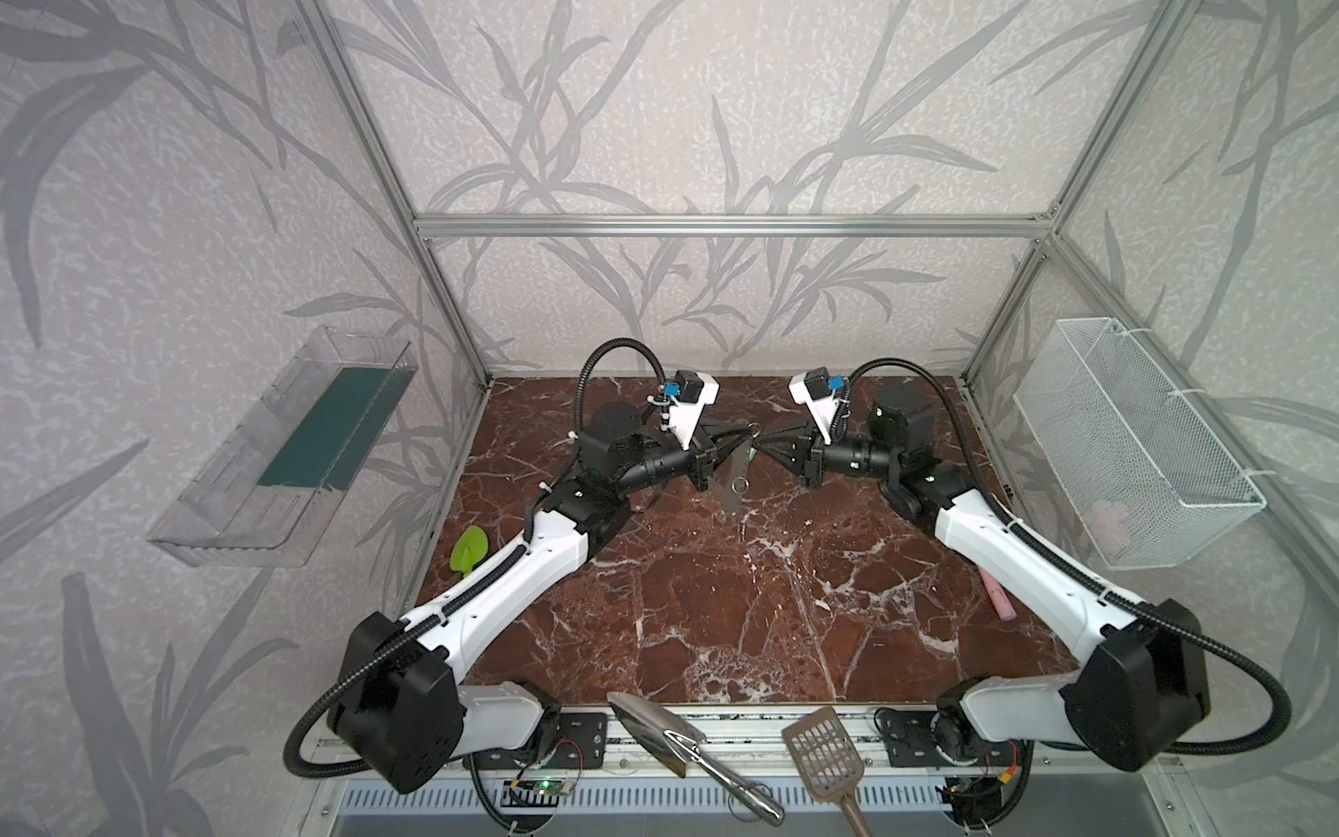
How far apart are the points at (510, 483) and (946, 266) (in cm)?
100.4
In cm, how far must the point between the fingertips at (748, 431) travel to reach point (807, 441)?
8.2
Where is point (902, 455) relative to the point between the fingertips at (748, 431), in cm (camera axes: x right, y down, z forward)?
17.2, 2.6, -9.6
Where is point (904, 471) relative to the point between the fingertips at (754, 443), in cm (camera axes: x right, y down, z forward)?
16.9, 2.9, -10.5
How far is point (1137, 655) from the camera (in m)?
0.41
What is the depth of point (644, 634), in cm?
85.9
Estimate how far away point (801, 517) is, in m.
1.00
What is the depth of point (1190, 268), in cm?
72.8
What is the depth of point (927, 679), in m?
0.82
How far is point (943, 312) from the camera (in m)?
1.16
